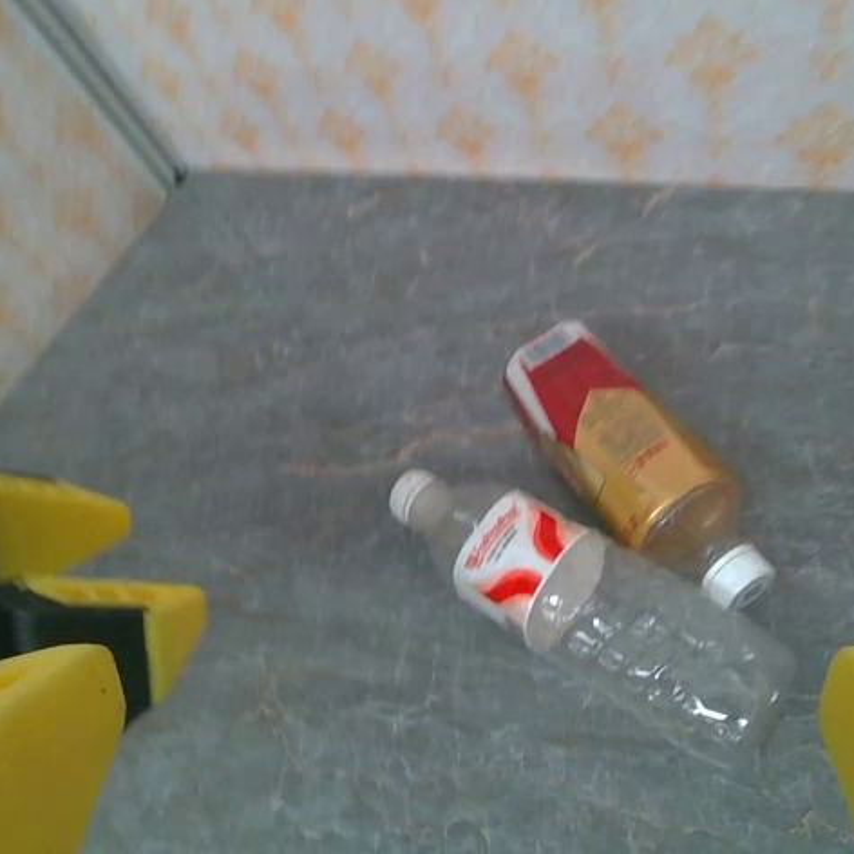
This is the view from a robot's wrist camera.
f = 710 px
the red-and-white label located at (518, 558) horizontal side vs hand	right
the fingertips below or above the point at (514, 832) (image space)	above
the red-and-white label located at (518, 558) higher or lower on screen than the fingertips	higher
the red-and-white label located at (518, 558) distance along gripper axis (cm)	21
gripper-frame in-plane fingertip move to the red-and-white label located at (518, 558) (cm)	right 2, down 14
